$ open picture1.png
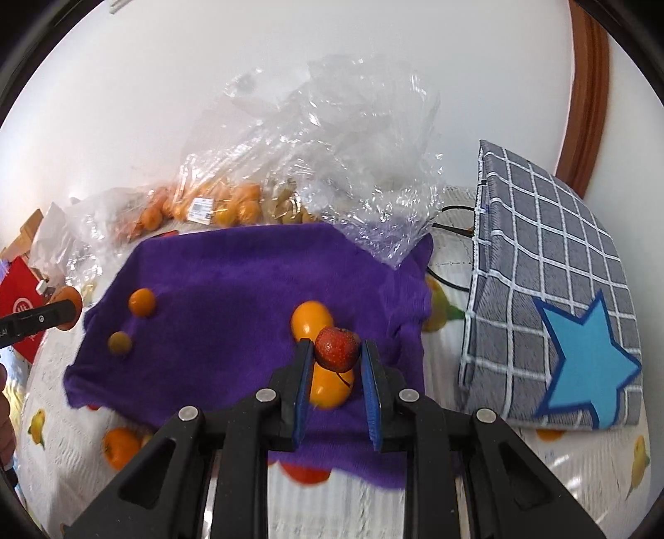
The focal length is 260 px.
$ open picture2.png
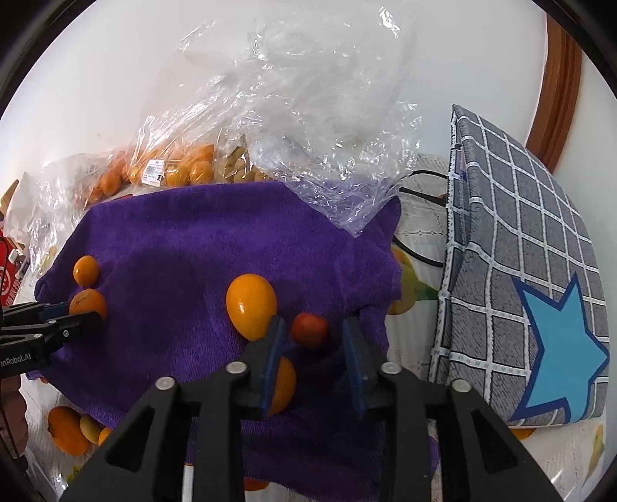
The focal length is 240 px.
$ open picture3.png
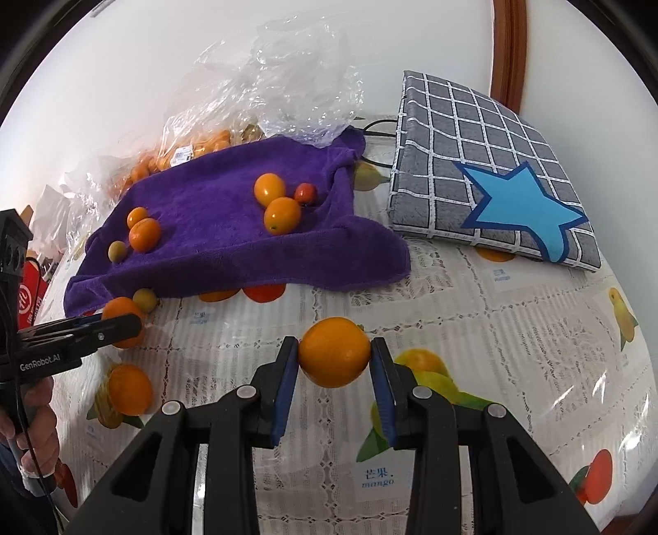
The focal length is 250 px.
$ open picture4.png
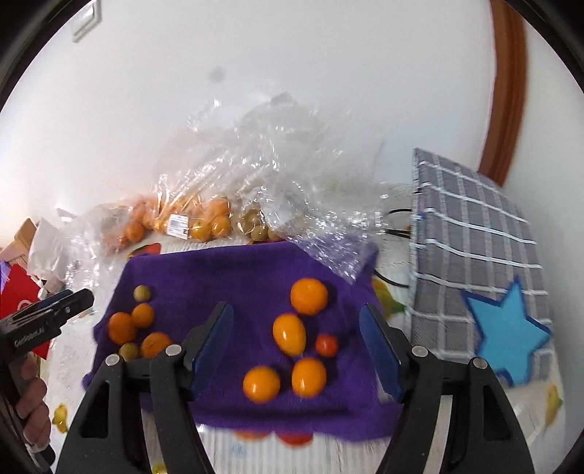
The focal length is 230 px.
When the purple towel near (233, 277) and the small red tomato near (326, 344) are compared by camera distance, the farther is the purple towel.
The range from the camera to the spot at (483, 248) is 22 cm.
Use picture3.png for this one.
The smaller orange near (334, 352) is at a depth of 10 cm.
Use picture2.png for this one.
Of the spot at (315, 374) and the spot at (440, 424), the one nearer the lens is the spot at (440, 424).
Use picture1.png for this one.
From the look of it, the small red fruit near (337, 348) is 11 cm from the camera.
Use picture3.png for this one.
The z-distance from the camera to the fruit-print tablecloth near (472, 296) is 17 cm.
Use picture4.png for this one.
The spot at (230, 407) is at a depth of 17 cm.
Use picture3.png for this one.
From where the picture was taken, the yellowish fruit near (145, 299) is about 18 cm away.
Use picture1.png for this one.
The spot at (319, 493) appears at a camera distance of 13 cm.
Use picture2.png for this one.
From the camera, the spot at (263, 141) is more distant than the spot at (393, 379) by 13 cm.
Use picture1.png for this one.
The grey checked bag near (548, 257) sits 20 cm from the camera.
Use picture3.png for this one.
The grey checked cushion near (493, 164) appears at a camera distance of 23 cm.
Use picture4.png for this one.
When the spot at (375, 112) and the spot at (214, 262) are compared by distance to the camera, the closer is the spot at (214, 262).
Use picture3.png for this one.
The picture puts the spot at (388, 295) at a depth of 18 cm.
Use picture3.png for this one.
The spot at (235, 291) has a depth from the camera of 19 cm.
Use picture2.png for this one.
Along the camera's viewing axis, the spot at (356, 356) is 8 cm out.
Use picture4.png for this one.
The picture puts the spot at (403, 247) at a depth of 29 cm.
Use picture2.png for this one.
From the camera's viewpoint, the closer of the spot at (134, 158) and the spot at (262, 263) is the spot at (262, 263).
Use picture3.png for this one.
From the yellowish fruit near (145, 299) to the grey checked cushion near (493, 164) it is 38 cm.
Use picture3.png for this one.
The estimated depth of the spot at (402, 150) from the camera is 25 cm.
